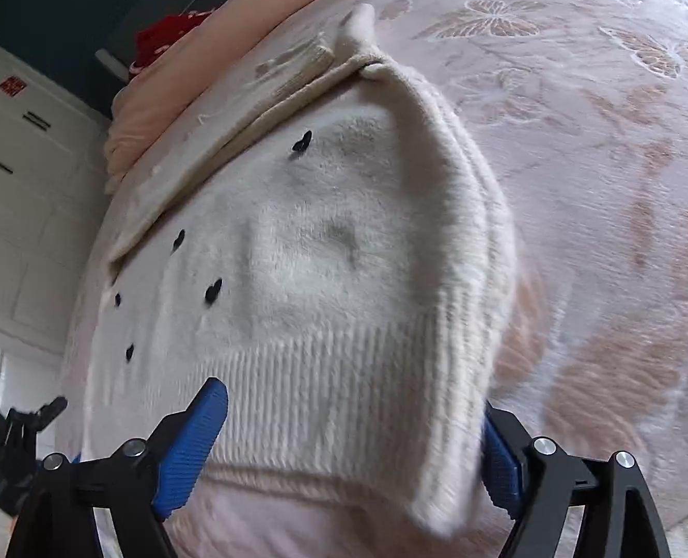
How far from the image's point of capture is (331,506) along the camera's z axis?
9.5cm

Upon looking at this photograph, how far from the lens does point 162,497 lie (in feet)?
0.159

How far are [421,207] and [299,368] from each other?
0.274 feet

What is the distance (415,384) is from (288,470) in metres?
0.060

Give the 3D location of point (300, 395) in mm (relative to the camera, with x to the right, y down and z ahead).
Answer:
(-17, 45, 118)

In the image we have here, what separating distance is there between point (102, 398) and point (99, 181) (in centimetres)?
171.8

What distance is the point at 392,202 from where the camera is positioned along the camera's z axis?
141 millimetres

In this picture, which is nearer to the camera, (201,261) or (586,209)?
(586,209)

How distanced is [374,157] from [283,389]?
0.126 meters

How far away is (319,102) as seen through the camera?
0.236 m

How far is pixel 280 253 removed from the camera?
0.168 metres

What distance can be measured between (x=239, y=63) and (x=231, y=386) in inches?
29.47

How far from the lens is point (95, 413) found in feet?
0.863

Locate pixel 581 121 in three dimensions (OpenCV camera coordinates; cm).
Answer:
(10.3, -7.0, 9.7)

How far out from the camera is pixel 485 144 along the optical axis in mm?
122

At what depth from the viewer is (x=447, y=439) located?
7.9cm

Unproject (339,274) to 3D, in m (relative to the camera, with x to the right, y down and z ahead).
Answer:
(-0.002, -0.002, 0.139)

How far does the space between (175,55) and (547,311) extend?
1086 millimetres

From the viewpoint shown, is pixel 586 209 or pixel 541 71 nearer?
pixel 586 209

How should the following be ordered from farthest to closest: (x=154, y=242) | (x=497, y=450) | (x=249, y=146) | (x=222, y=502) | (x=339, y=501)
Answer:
(x=154, y=242) → (x=249, y=146) → (x=222, y=502) → (x=339, y=501) → (x=497, y=450)

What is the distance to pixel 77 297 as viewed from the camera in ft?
1.881

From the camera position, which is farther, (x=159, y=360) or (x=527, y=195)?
(x=159, y=360)

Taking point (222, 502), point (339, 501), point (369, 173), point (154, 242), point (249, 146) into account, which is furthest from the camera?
point (154, 242)
